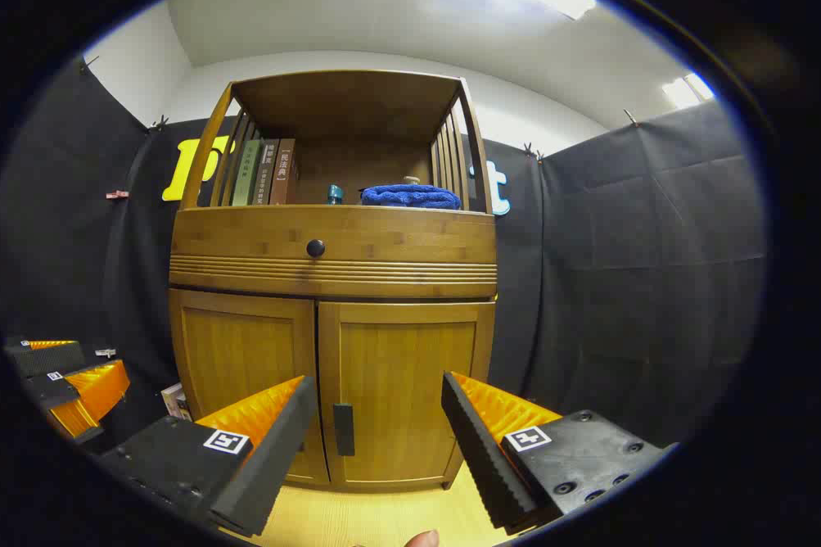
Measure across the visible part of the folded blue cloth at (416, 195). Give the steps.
True size: about 17.7 cm
Endpoints: (361, 192), (459, 198)
Size in pixels = sqrt((459 - 361)^2 + (198 - 192)^2) = 98 px
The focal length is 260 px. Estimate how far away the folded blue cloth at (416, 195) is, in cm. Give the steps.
Depth = focal length * true size / size in pixels = 260 * 17.7 / 98 = 47.0 cm
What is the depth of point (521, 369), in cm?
90.7
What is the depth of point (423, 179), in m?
0.80
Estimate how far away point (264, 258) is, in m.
0.35
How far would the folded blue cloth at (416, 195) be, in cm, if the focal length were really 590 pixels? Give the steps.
Depth = focal length * true size / size in pixels = 590 * 17.7 / 98 = 106.6 cm
